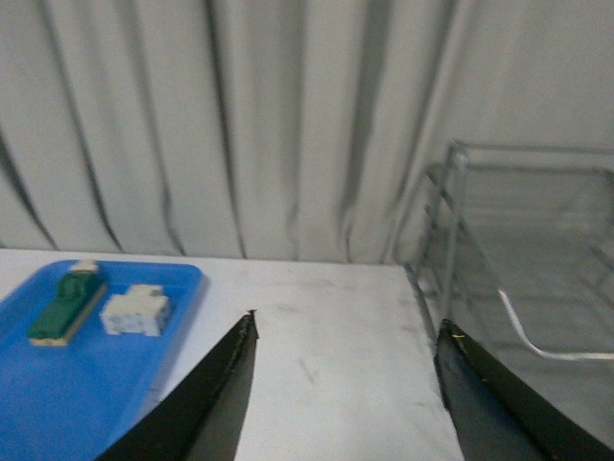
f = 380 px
(1) Report the depth value at the spot at [374, 433]. (in meters) Round it. Leave out the unit.
Solution: 0.41
(2) camera to the spot at [151, 118] distance pls
(in meters) Round it. Leave out the unit.
Solution: 0.52
(3) Estimate the camera's range to the spot at [367, 174]. (in meters) Round it. Leave out the unit.
Solution: 0.55
(4) Depth to the spot at [235, 270], please. (in meters) Round it. Leave out the unit.
Solution: 0.67
(5) For this image, is the spot at [548, 22] less than 0.6 meters away from the camera? True or false?
Solution: True.
